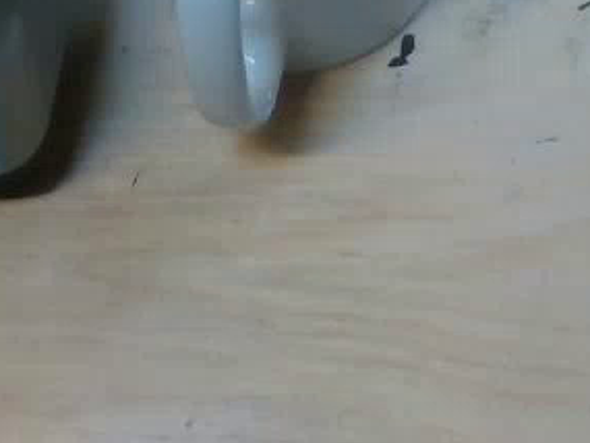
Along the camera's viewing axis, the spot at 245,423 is 31.3 cm out.
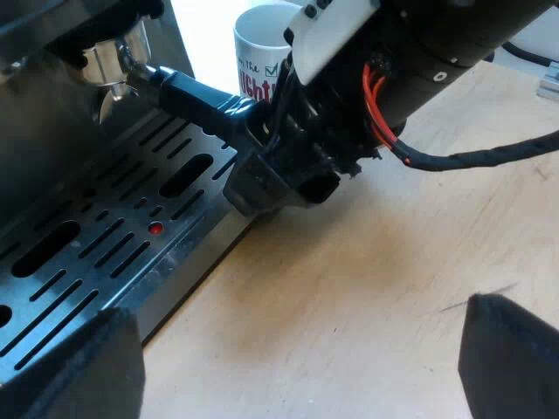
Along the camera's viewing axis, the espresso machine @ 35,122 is 37.6 cm out.
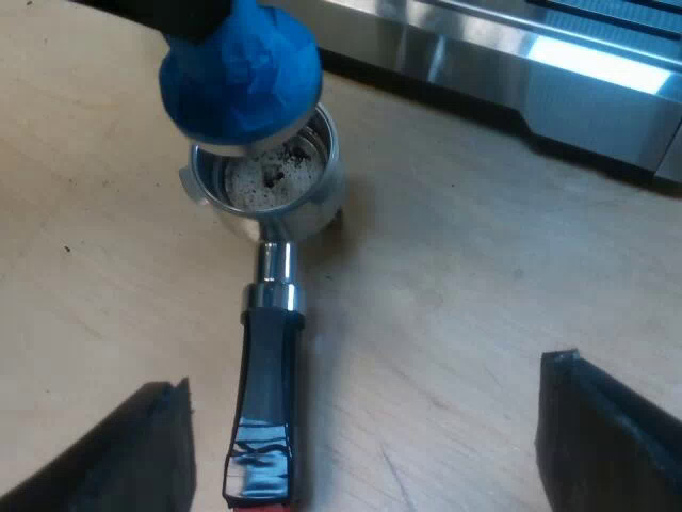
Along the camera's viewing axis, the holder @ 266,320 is 25.2 cm out.
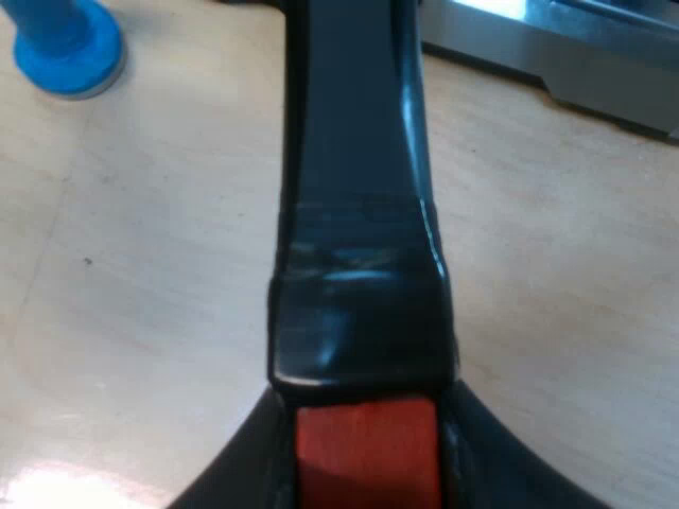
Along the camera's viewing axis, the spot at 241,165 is 31.3 cm out.
